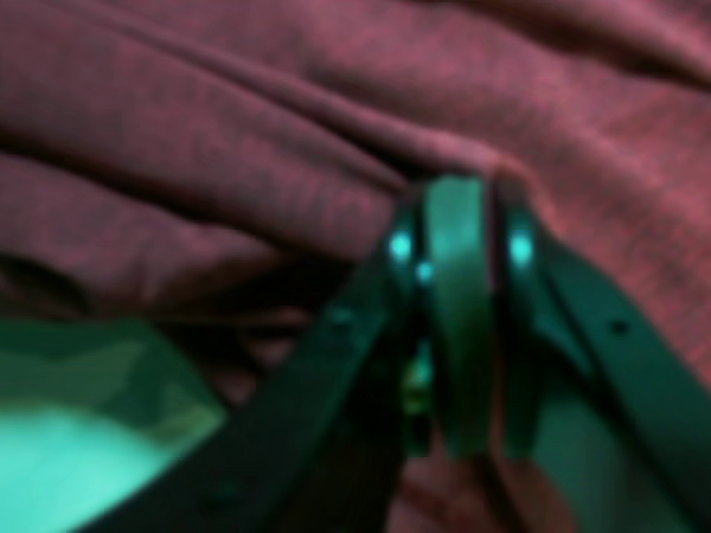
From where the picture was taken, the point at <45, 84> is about 15.6 cm away.
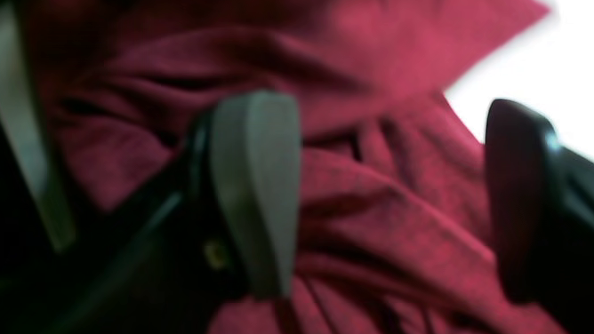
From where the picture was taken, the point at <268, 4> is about 23.2 cm away.
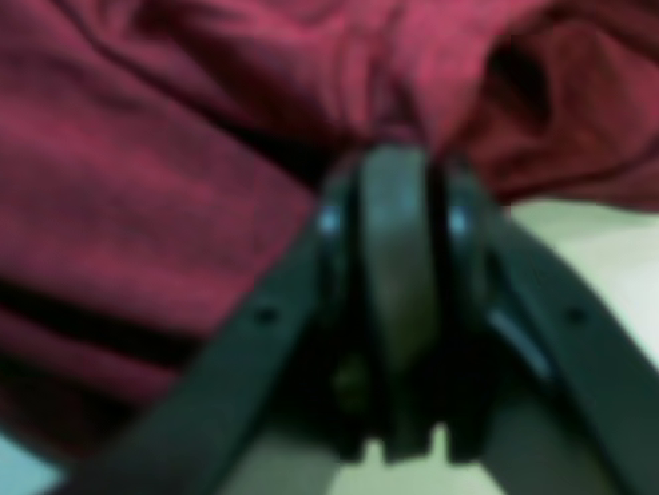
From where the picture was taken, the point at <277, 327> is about 8.5 cm away.
